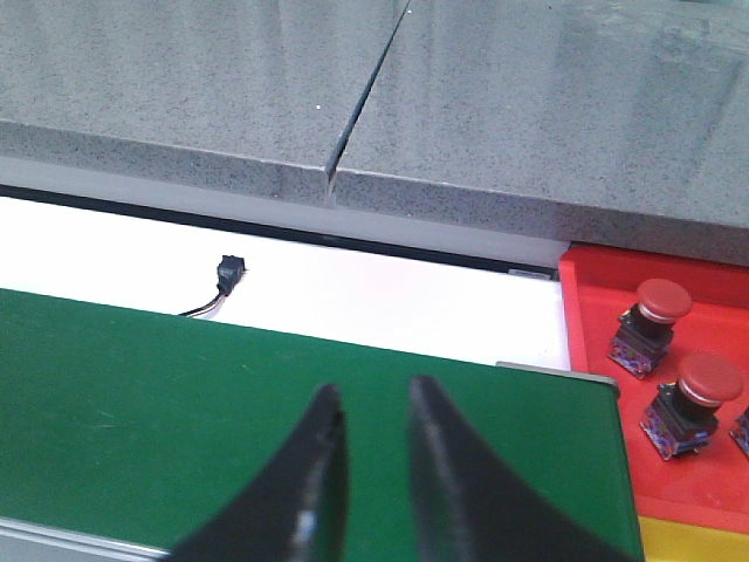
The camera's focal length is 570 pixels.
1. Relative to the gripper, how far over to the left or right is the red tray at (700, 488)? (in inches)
right by 8.5
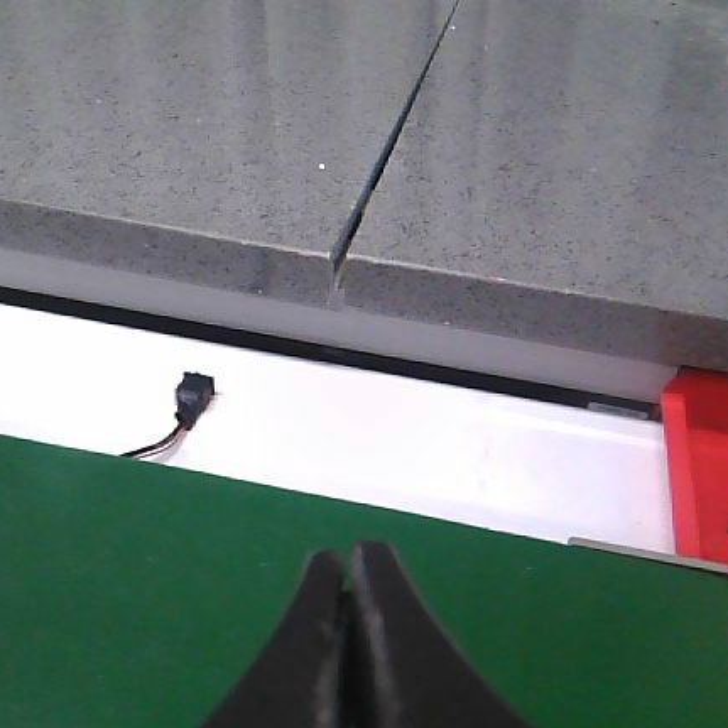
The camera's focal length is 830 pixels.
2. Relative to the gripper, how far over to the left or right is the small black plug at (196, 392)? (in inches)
left by 3.9
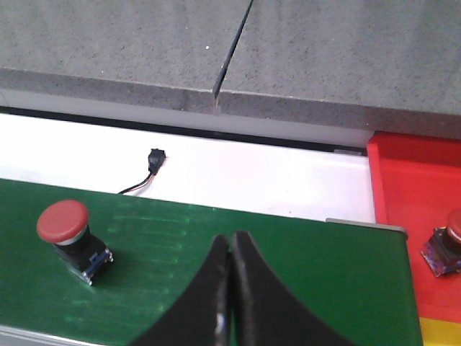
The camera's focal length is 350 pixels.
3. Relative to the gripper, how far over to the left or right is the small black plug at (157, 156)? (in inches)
left by 4.2
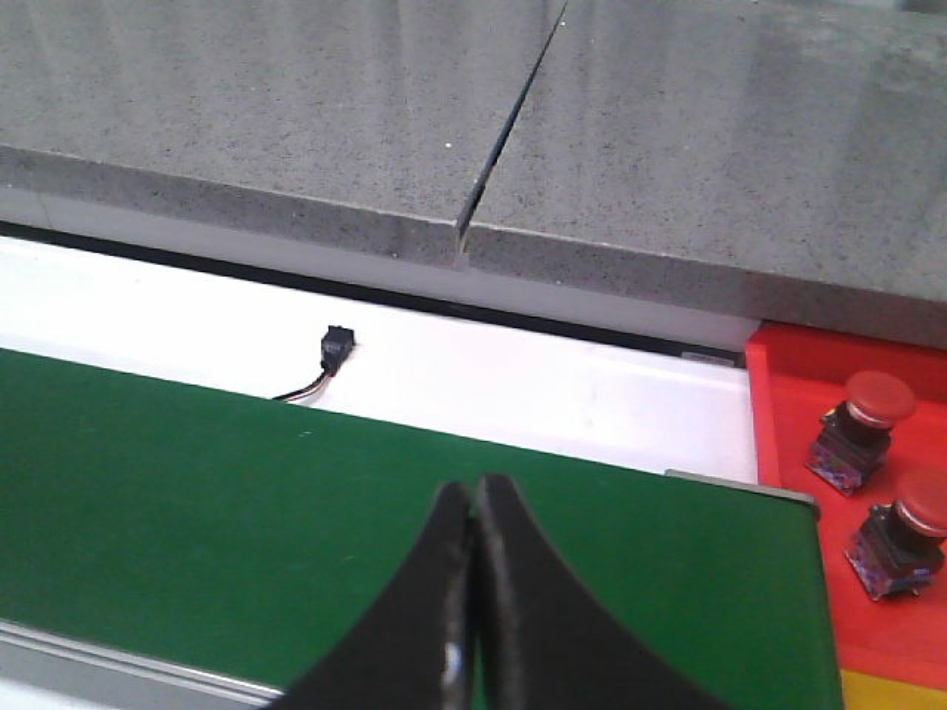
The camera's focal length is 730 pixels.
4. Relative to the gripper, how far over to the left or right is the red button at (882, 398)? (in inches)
right by 9.1
